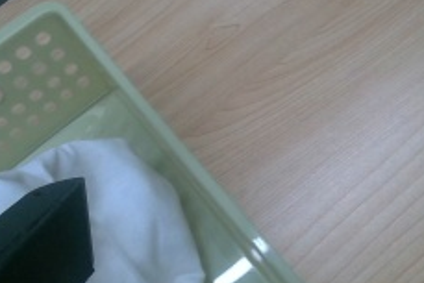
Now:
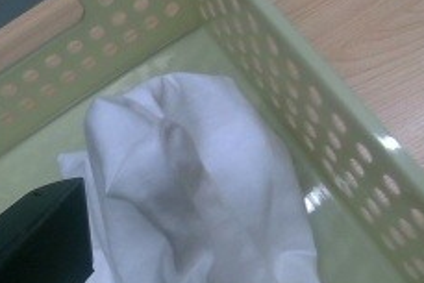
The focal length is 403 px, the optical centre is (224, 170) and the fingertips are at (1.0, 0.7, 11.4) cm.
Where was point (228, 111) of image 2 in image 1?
[118, 167]
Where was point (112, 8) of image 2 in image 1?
[28, 88]
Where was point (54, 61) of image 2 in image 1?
out of view
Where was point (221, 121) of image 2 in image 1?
[111, 176]
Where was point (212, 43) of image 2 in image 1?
[121, 105]
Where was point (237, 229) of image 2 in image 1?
[123, 261]
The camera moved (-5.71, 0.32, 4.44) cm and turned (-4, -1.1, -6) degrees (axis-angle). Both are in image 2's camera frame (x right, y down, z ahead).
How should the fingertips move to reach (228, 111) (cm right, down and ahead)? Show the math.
Same point in image 1: (118, 167)
Lens distortion: small
Without the rotation = (118, 167) rotated by (4, 1.1, 6) degrees = (128, 128)
Shift in x = 128 − 228 = -100 px
Pixels from centre = 128 − 224 = -96 px
Depth = (focal length × move right − pixels from centre × move ahead) / shift = (403 × (-5.71) − (-96) × 4.44) / (-100) = (-2301.13 − (-426.24)) / (-100) = -1874.89 / (-100) = 18.7 cm
Right of the camera = (x − centre x) × depth / focal length = (228 − 224) × 18.7 / 403 = 0.2 cm
Down from the camera = (y − centre y) × depth / focal length = (111 − 170) × 18.7 / 403 = -2.7 cm
Offset = (right, down, depth) − fingertips = (0.2, -2.7, 18.7) − (1.0, 0.7, 11.4) = (-0.8, -3.4, 7.3) cm
Would closing now pinch that exact spot? no
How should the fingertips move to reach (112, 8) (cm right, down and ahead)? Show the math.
Same point in image 1: (28, 88)
Lens distortion: small
Without the rotation = (28, 88) rotated by (4, 1.1, 6) degrees = (45, 39)
Shift in x = 45 − 112 = -67 px
Pixels from centre = 45 − 224 = -179 px
Depth = (focal length × move right − pixels from centre × move ahead) / shift = (403 × (-5.71) − (-179) × 4.44) / (-67) = (-2301.13 − (-794.76)) / (-67) = -1506.37 / (-67) = 22.5 cm
Right of the camera = (x − centre x) × depth / focal length = (112 − 224) × 22.5 / 403 = -6.3 cm
Down from the camera = (y − centre y) × depth / focal length = (8 − 170) × 22.5 / 403 = -9.0 cm
Offset = (right, down, depth) − fingertips = (-6.3, -9.0, 22.5) − (1.0, 0.7, 11.4) = (-7.3, -9.7, 11.1) cm
Would closing now pinch that exact spot? no
